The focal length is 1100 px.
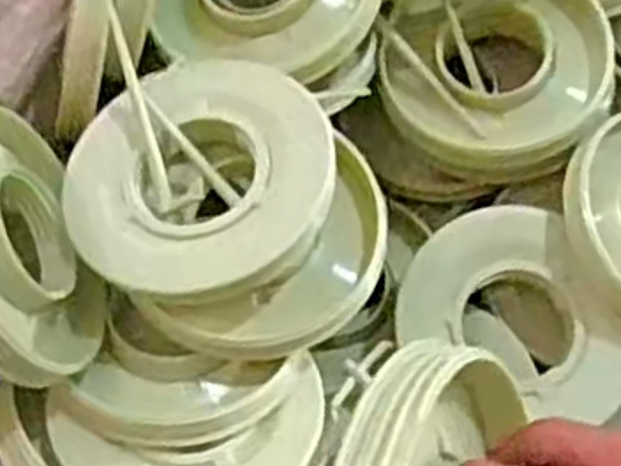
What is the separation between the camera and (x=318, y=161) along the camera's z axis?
0.52 meters

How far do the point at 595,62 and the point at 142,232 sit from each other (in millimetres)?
294

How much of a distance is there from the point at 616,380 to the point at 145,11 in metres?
0.32

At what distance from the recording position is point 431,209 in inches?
25.81

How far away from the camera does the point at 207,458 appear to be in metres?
0.52

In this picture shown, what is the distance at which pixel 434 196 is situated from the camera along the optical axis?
25.56 inches

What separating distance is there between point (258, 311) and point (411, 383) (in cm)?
23.5

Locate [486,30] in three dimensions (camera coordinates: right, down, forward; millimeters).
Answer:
(104, -120, 660)

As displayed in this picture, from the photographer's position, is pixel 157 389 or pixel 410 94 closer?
pixel 157 389

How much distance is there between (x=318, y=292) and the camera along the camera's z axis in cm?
54.4

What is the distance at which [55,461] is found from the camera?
50.8cm

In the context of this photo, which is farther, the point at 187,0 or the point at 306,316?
the point at 187,0

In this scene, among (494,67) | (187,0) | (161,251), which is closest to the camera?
(161,251)

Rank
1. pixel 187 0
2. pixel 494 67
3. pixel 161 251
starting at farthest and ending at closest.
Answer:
1. pixel 494 67
2. pixel 187 0
3. pixel 161 251

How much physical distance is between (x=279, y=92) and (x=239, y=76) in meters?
0.02

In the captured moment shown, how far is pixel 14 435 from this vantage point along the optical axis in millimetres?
510

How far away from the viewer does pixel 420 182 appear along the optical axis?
0.65 metres

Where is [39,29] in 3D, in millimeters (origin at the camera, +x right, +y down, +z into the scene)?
(-147, -111, 590)

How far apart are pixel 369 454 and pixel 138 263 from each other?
0.820 feet

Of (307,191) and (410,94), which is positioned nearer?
(307,191)

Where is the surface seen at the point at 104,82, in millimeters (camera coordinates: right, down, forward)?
(-110, -80, 582)

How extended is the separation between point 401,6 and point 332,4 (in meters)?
0.08

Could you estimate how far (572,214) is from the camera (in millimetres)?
602
